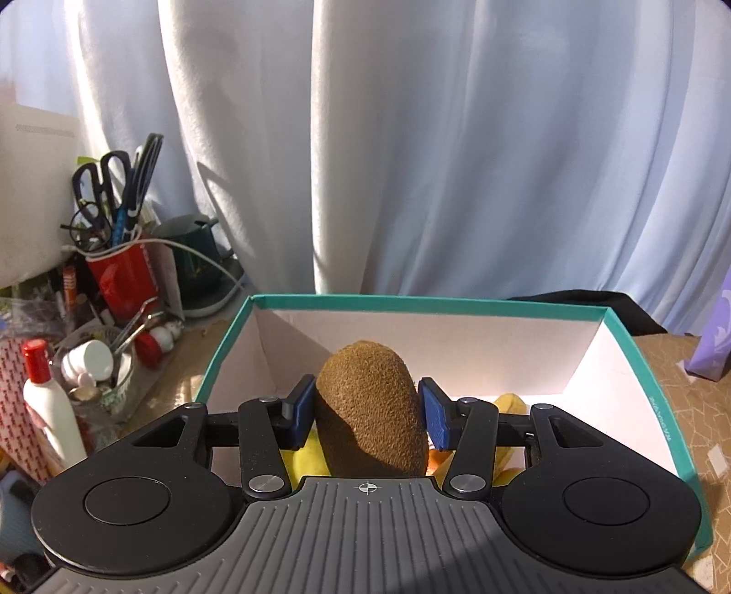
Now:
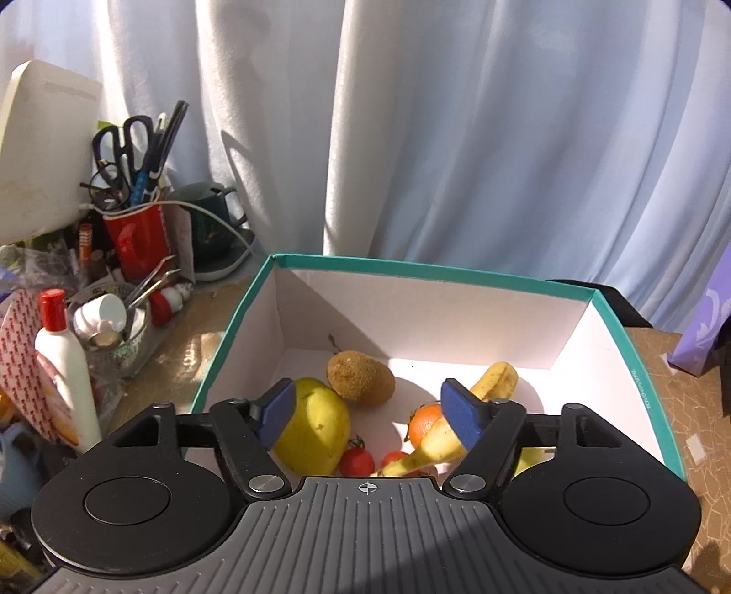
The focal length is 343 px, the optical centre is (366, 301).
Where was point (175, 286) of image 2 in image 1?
[164, 325]
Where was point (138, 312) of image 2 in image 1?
[124, 357]
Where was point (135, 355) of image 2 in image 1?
[123, 402]
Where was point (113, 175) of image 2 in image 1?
[94, 213]
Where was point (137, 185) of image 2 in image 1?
[117, 223]
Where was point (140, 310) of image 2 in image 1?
[126, 355]
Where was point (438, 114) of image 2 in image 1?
[425, 126]
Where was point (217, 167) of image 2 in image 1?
[202, 198]
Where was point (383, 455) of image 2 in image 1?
hidden
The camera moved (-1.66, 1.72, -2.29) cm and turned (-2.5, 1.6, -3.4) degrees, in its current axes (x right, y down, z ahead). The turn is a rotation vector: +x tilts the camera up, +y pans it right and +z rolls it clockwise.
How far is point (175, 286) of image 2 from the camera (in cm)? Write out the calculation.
Match in image 1: (164, 325)
Lens distortion: too large to triangulate
Estimated depth ≈ 38.0 cm
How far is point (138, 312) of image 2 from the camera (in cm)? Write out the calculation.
Match in image 1: (124, 357)
Lens distortion: too large to triangulate
Estimated depth ≈ 28.6 cm
